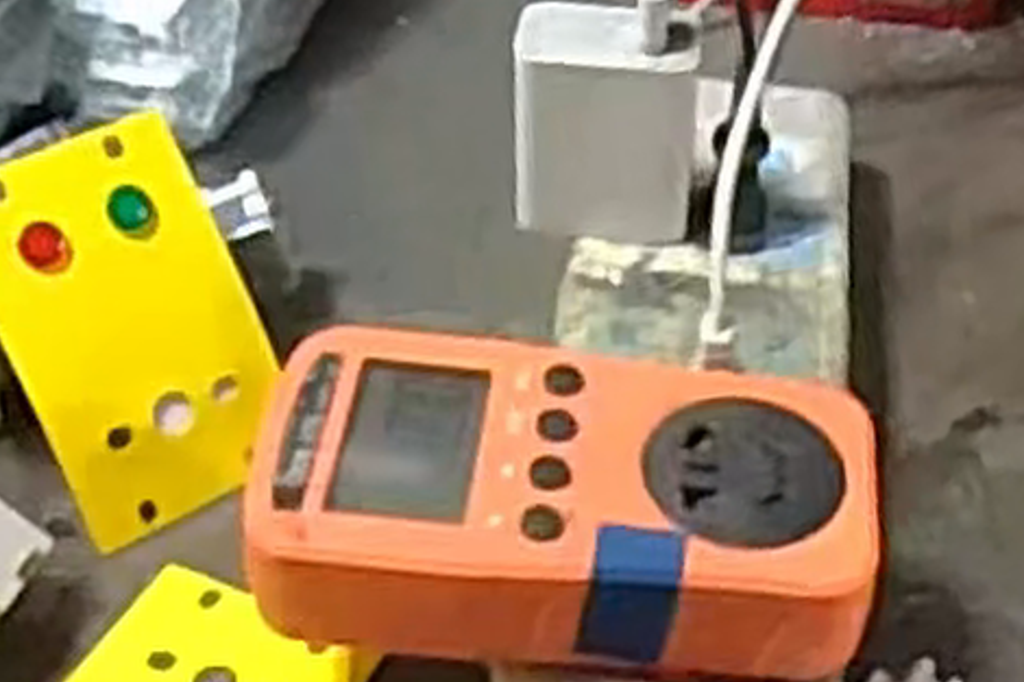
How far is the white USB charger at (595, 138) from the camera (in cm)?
45.8
